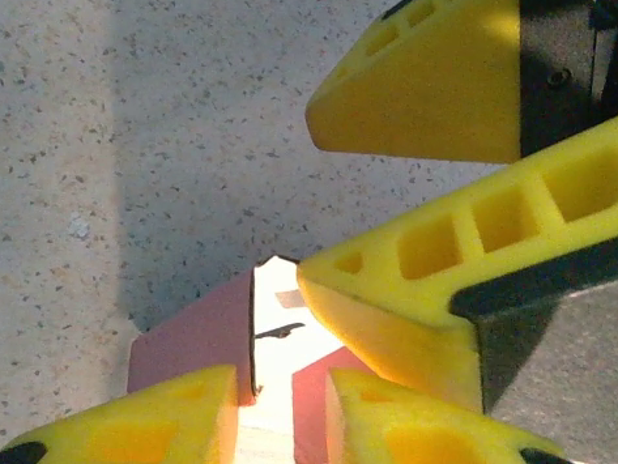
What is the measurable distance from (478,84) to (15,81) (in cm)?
17.3

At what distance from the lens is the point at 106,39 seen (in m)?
0.21

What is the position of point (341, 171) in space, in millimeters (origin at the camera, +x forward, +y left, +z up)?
(257, -16, 30)

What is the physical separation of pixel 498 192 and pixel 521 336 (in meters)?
0.02

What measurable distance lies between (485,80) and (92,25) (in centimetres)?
16.5

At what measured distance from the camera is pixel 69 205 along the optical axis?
0.20m

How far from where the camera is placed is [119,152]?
207mm

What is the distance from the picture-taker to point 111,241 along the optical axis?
0.20 metres

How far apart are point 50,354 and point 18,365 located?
11mm

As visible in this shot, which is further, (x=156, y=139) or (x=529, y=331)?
(x=156, y=139)

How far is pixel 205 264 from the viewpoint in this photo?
0.715ft

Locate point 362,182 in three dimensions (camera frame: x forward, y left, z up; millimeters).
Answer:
(262, -27, 26)

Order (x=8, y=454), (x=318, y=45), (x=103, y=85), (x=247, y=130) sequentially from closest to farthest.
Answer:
(x=8, y=454), (x=103, y=85), (x=247, y=130), (x=318, y=45)

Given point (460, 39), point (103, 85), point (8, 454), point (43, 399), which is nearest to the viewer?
point (8, 454)

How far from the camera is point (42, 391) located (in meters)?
0.18

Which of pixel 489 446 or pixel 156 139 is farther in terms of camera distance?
pixel 156 139

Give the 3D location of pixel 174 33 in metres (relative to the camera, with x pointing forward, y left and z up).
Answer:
(0.225, 0.062, 0.091)

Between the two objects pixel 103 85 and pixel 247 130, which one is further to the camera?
pixel 247 130

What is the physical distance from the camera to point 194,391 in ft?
0.26

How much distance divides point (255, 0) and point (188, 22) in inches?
1.54

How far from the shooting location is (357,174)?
26.1cm

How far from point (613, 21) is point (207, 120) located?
15.7 cm

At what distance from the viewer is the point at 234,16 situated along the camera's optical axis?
24.1 cm
